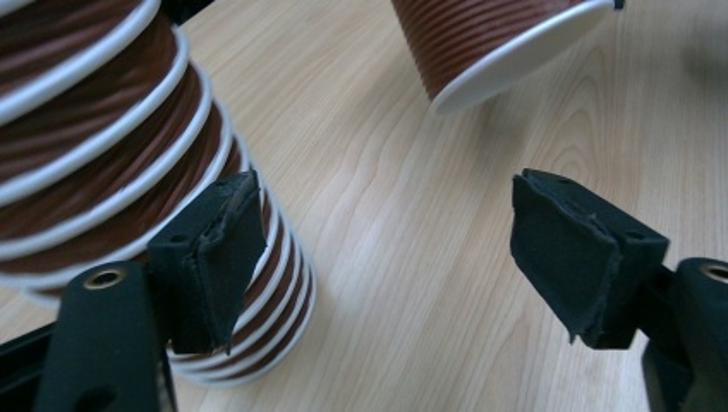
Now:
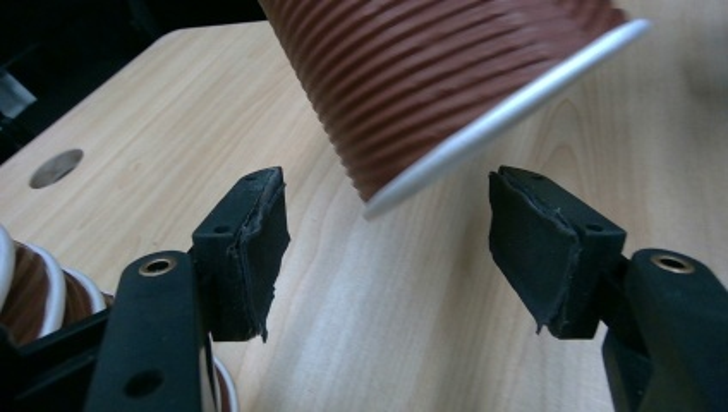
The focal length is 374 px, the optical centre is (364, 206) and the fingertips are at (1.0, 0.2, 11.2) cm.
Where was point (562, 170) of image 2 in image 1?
[578, 128]
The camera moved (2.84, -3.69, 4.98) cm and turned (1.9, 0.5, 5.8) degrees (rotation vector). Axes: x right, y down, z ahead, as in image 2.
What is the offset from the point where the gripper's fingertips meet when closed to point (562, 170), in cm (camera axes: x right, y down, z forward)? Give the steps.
In image 1: (578, 128)
Lens distortion: small
With the camera's turn undone = (578, 128) rotated by (-1.9, -0.5, -5.8) degrees = (564, 120)
Parallax in y = 120 - 170 = -50 px
Pixels from centre = 120 - 206 = -86 px
Depth = (focal length × move down - pixels from centre × move ahead) / parallax = (374 × (-3.69) - (-86) × 4.98) / (-50) = (-1380.06 - (-428.28)) / (-50) = -951.78 / (-50) = 19.0 cm
Right of the camera = (x - centre x) × depth / focal length = (562 - 364) × 19.0 / 374 = 10.1 cm
Down from the camera = (y - centre y) × depth / focal length = (170 - 206) × 19.0 / 374 = -1.8 cm
From the fingertips = (right, down, depth) - fingertips = (10.1, -1.8, 19.0) - (1.0, 0.2, 11.2) = (9.1, -2.0, 7.8) cm
Between the fingers? no
